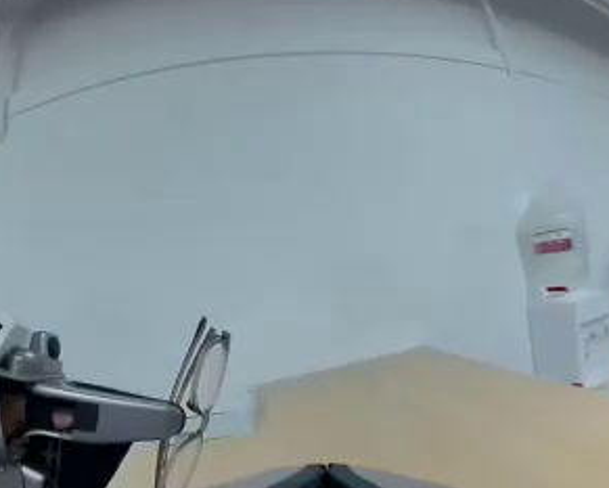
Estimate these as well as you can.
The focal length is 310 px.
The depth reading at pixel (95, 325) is 3.6 ft.
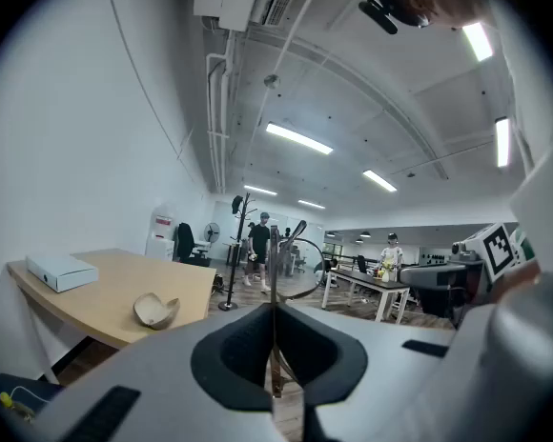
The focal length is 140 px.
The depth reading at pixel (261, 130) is 10.5 ft.
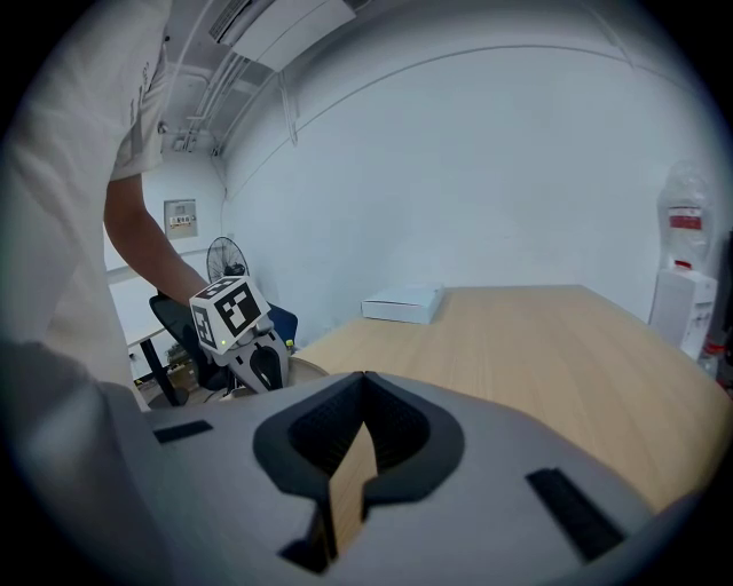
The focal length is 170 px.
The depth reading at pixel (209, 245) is 6.2 ft.
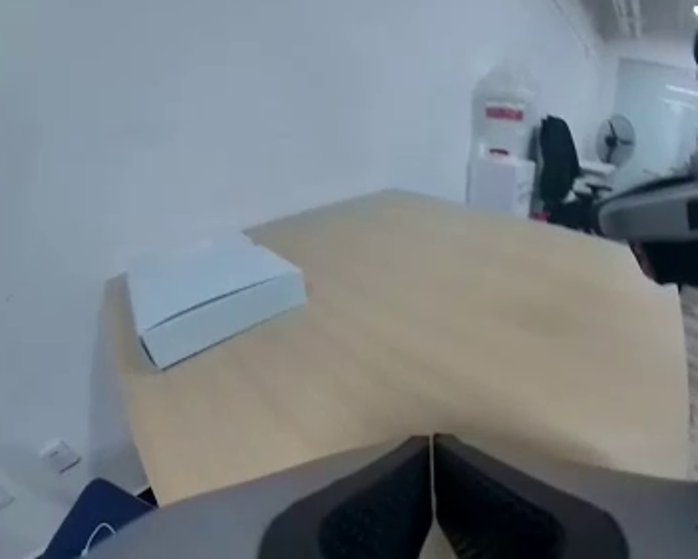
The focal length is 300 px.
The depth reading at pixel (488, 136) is 4.5 ft.
